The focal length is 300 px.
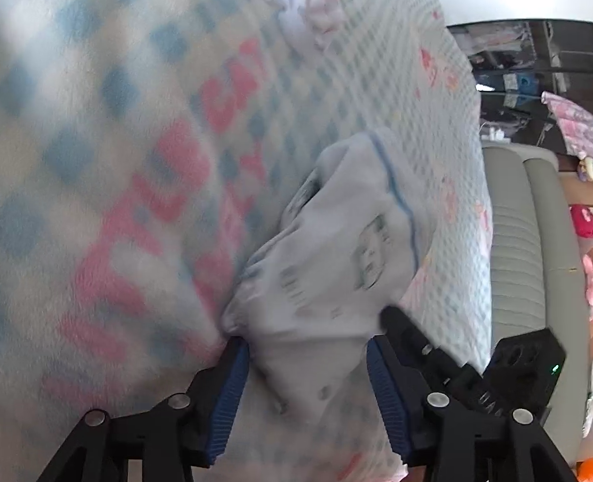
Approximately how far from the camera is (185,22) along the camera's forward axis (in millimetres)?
89

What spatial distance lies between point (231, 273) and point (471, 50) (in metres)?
2.287

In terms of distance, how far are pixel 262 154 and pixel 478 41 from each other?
7.323 feet

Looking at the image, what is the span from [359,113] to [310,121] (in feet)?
0.294

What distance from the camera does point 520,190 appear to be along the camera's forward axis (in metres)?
1.105

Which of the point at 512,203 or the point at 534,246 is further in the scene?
the point at 512,203

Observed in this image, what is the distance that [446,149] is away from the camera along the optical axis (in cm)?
65.2

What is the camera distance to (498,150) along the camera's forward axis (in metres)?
1.287

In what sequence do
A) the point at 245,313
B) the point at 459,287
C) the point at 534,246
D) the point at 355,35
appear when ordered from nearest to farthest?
the point at 245,313 → the point at 355,35 → the point at 459,287 → the point at 534,246

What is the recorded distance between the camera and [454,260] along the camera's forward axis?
0.572 metres

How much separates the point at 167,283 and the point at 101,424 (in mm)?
51

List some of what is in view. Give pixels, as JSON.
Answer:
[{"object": "pale blue garment", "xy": [341, 255]}, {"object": "checked blanket", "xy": [69, 148]}]

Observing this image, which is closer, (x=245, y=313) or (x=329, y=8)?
(x=245, y=313)

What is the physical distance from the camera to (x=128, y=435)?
58 millimetres

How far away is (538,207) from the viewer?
1.040 metres

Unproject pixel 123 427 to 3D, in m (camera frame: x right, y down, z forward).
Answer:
(-0.048, 0.049, 0.060)

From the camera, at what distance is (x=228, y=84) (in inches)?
4.71

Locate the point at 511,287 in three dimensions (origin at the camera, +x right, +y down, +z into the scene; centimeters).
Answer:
(75.9, 15.0, 85.7)
